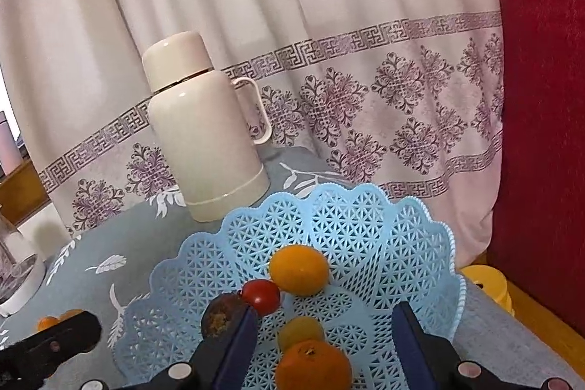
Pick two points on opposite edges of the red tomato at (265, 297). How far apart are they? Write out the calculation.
Actual size ≈ 2.9 cm
Opposite edges: (248, 281), (277, 309)
Apparent size = √((277 - 248)² + (309 - 281)²) = 40 px
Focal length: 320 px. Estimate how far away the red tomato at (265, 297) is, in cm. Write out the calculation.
Distance = focal length · actual size / apparent size = 320 · 2.9 / 40 = 23.2 cm
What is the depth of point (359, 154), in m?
0.744
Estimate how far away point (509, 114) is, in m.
0.822
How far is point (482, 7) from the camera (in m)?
0.656
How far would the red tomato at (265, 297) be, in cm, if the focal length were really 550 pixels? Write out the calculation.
Distance = focal length · actual size / apparent size = 550 · 2.9 / 40 = 39.9 cm
